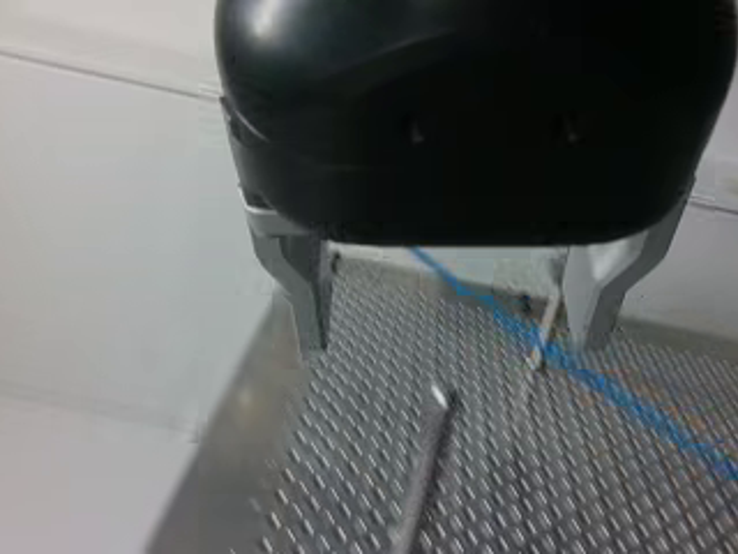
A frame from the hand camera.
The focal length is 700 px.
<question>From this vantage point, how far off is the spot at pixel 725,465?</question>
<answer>About 0.549 m.</answer>
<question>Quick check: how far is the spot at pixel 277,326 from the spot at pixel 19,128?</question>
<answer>About 0.854 m.</answer>
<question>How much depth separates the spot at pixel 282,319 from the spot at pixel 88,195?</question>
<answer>About 0.643 m.</answer>
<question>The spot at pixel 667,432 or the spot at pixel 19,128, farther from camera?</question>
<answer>The spot at pixel 19,128.</answer>
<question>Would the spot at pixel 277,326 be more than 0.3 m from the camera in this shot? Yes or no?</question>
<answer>Yes.</answer>
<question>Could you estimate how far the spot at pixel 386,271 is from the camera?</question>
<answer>About 0.766 m.</answer>
